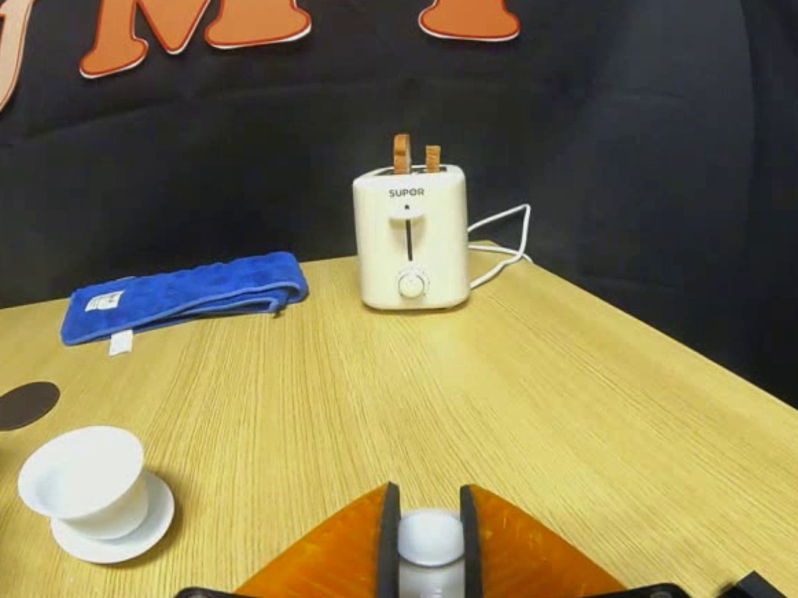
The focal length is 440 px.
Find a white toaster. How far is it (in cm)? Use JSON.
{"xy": [411, 209], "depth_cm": 45.4}
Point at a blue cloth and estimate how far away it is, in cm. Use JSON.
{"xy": [258, 282], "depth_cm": 54.5}
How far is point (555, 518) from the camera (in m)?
0.197
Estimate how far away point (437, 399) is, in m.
0.327
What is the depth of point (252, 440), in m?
0.276
